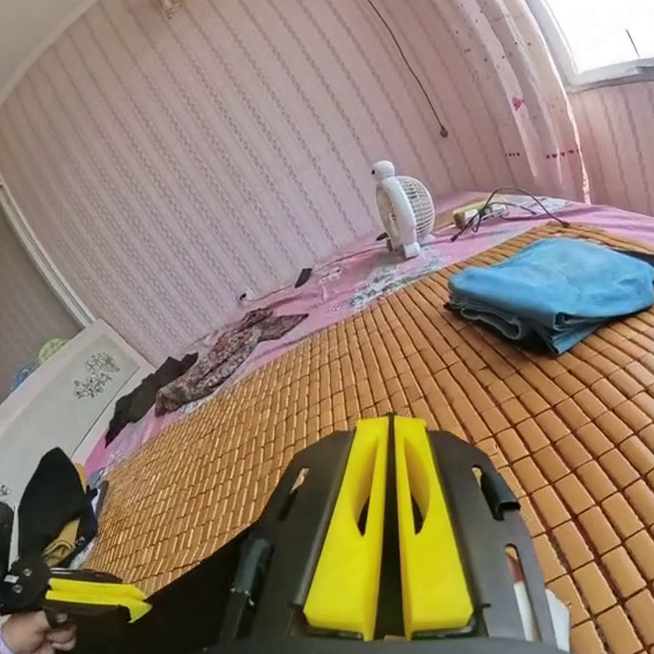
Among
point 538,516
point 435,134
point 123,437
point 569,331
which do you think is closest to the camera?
point 538,516

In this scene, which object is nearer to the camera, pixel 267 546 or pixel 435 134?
pixel 267 546

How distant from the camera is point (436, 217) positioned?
1.194m

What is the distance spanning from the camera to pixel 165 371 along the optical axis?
142.9 centimetres

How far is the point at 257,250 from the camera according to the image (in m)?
1.704

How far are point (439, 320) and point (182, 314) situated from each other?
5.334 ft

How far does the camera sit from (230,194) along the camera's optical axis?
63.54 inches

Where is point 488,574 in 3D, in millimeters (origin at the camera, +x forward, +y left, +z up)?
(47, -32, -49)

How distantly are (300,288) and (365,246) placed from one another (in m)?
0.316

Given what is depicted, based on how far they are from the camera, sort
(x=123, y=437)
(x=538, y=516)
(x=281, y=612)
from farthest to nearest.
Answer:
1. (x=123, y=437)
2. (x=538, y=516)
3. (x=281, y=612)

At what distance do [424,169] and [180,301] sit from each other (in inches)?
56.74

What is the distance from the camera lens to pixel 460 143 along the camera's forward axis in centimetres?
151.3

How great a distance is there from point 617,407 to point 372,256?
1.003 meters

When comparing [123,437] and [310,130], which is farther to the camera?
[310,130]

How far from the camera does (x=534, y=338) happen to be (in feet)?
1.092

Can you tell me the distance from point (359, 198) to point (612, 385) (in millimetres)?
1561

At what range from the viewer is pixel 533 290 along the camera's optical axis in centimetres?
34.7

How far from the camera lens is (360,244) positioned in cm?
143.1

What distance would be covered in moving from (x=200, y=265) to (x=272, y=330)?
937mm

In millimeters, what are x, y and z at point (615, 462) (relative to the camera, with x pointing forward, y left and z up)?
(169, -220, -91)

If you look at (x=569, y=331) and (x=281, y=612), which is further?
(x=569, y=331)

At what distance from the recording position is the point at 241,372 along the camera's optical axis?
33.96 inches

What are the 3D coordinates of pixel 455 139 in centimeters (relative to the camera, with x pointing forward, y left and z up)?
(151.0, -60.2, 100.5)
